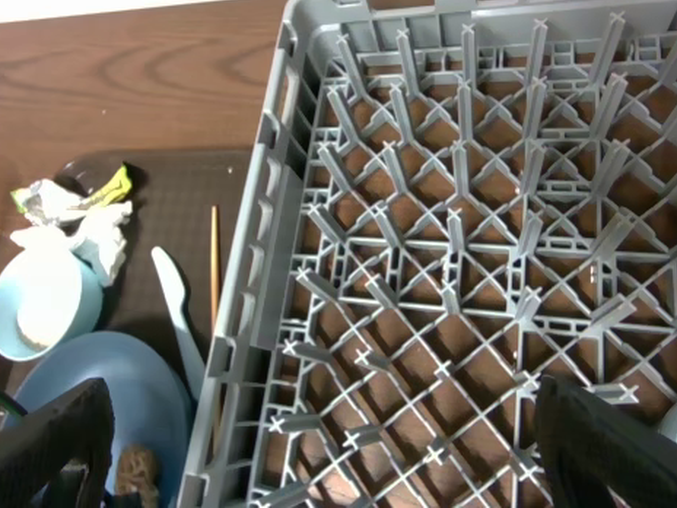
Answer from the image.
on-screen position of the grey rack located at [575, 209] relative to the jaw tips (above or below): above
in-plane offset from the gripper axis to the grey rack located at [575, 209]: 19.9 cm right, 6.2 cm down
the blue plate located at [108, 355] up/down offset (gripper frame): 21.0 cm down
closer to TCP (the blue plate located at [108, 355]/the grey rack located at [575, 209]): the grey rack
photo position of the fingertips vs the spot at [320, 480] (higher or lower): higher
